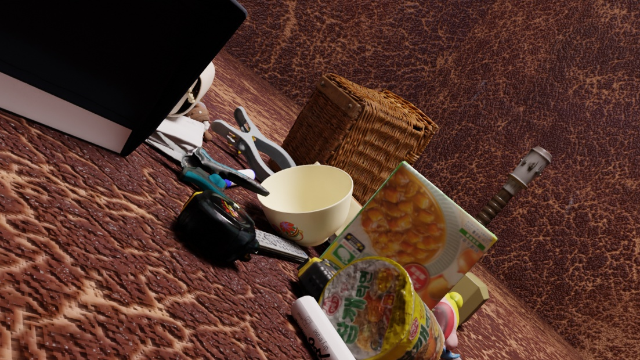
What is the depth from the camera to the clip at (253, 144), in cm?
85.8
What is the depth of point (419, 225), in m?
0.582
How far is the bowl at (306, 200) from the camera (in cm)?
66.9
